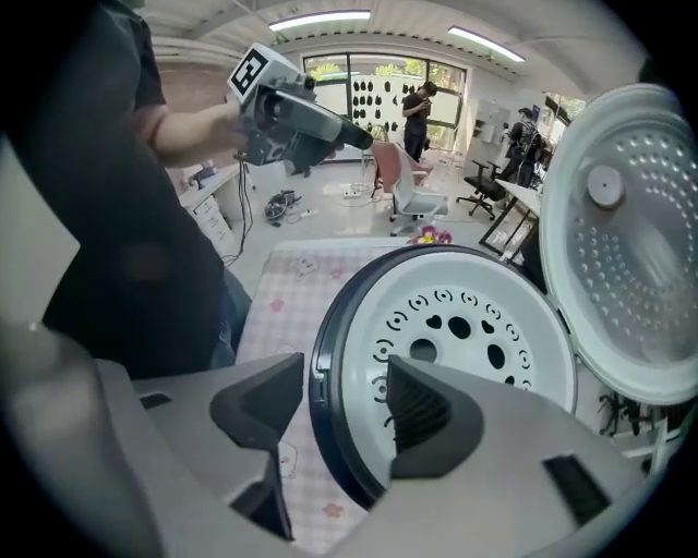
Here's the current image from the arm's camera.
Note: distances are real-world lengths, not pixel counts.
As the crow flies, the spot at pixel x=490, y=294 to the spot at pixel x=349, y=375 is 18 cm.
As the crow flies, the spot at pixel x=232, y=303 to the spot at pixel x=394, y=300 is 37 cm.
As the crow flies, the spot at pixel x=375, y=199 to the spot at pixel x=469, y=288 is 244 cm.
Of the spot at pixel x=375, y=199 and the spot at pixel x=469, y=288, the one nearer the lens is the spot at pixel x=469, y=288.
